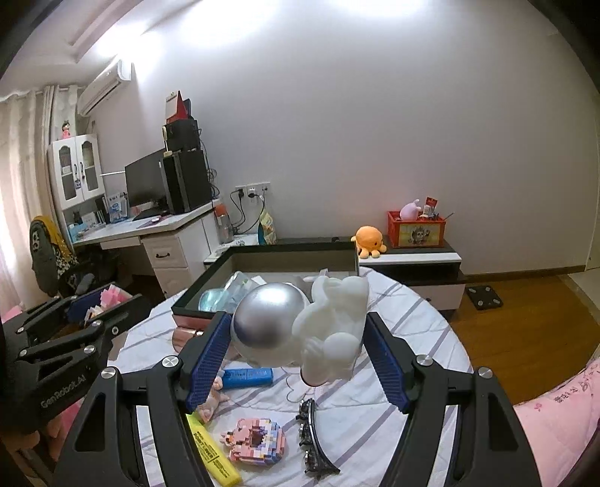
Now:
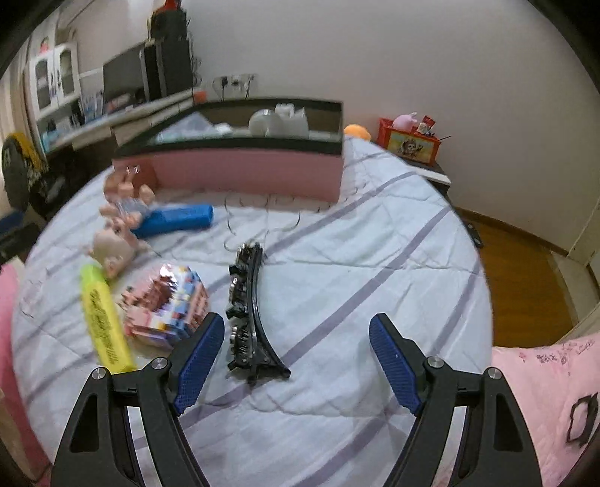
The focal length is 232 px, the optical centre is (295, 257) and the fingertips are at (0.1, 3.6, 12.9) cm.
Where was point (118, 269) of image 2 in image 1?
[210, 416]
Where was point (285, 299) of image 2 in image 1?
[332, 430]
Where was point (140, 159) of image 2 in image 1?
[200, 321]
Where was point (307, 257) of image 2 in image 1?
[344, 403]
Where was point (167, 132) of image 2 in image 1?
[215, 292]
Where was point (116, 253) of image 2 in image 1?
[208, 406]
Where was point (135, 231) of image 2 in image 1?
[219, 390]
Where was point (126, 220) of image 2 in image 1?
[213, 385]
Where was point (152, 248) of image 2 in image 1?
[231, 399]
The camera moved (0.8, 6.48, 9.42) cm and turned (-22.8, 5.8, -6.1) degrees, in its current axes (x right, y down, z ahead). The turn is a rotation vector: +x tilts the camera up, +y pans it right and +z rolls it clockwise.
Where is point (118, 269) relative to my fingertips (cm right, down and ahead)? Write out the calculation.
Same point in image 1: (210, 416)
Lens distortion: too large to triangulate
Depth: about 14.0 cm
Right of the camera: about -13.6 cm
Down from the camera: about 1.0 cm
Offset = (right, down, depth) - fingertips = (-13.6, 1.0, 14.0) - (0.1, 3.6, 12.9) = (-13.7, -2.6, 1.1) cm
Would the fingertips close on that exact spot? no
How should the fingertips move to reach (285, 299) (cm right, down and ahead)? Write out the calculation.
Same point in image 1: (332, 430)
Lens distortion: too large to triangulate
Depth: about 13.8 cm
Right of the camera = (x - centre x) * depth / focal length = (285 - 295) * 13.8 / 232 = -0.6 cm
Down from the camera = (y - centre y) * depth / focal length = (299 - 257) * 13.8 / 232 = 2.5 cm
Offset = (right, down, depth) - fingertips = (-0.6, 2.5, 13.8) - (0.1, 3.6, 12.9) = (-0.7, -1.1, 0.9) cm
Would the fingertips close on that exact spot? maybe
